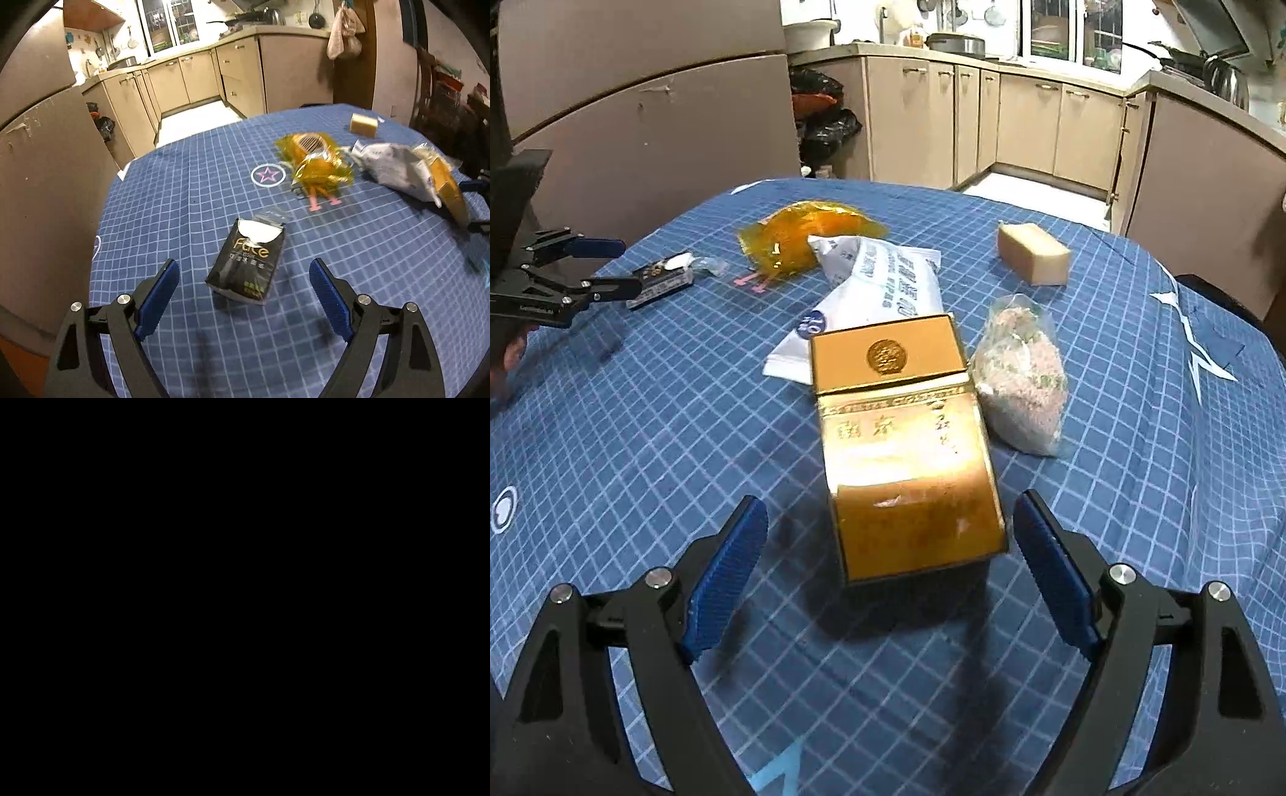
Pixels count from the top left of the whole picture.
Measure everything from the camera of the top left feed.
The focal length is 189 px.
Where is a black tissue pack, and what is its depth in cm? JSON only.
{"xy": [246, 259], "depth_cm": 13.7}
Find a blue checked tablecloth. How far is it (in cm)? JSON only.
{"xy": [190, 190], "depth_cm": 22.7}
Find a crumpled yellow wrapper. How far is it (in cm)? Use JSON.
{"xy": [319, 159], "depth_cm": 17.4}
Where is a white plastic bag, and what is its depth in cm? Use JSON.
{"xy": [395, 165], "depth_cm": 16.4}
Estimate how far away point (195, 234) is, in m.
0.182
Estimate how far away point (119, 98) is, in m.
0.744
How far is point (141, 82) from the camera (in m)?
1.256
